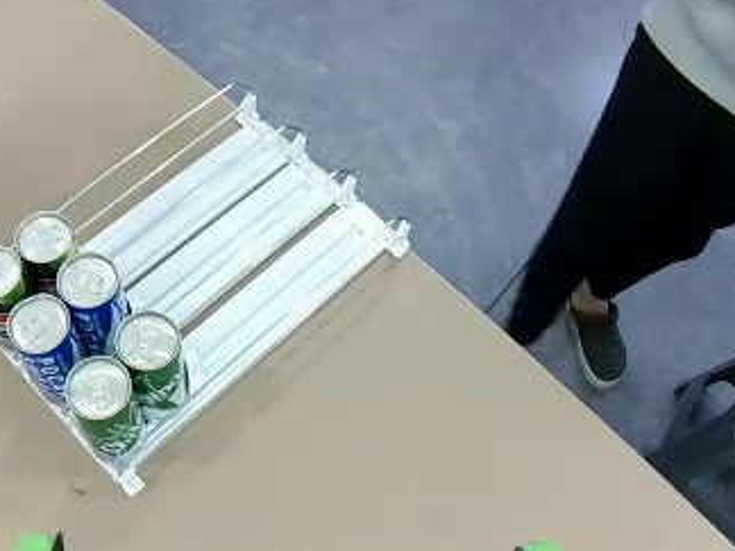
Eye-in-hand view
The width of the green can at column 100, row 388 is 1.9 inches.
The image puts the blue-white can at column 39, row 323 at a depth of 24.9 inches.
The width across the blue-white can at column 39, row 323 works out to 1.9 inches.
